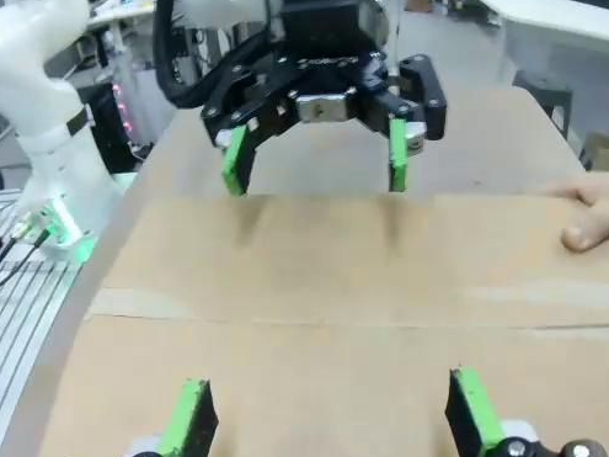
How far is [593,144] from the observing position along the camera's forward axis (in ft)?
5.860

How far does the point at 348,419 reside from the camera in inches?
6.71

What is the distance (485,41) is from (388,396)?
3952 millimetres

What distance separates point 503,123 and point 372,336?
0.503 meters

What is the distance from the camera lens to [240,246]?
0.275 meters

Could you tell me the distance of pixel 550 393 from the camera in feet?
0.597

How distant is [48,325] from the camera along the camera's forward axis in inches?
21.29

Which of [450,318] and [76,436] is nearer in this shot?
[76,436]

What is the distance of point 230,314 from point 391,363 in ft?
0.296

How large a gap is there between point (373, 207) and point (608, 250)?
167mm

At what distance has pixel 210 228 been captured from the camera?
0.291 meters

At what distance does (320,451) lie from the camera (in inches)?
6.35

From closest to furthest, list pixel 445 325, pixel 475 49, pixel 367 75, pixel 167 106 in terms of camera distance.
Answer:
pixel 445 325 < pixel 367 75 < pixel 167 106 < pixel 475 49

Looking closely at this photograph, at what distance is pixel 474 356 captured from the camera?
204 millimetres

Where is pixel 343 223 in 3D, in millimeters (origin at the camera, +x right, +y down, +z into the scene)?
(25, -3, 285)

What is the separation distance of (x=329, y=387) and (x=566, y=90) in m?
2.111

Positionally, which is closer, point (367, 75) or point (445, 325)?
point (445, 325)

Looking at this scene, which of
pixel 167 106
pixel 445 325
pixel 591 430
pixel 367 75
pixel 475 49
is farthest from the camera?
pixel 475 49

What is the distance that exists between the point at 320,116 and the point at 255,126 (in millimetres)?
42

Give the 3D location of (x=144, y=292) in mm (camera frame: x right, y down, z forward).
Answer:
(-95, 37, 250)

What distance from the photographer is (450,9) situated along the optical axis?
12.553ft

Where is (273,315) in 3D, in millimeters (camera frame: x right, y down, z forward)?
(-16, 46, 232)

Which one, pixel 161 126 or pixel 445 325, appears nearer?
pixel 445 325
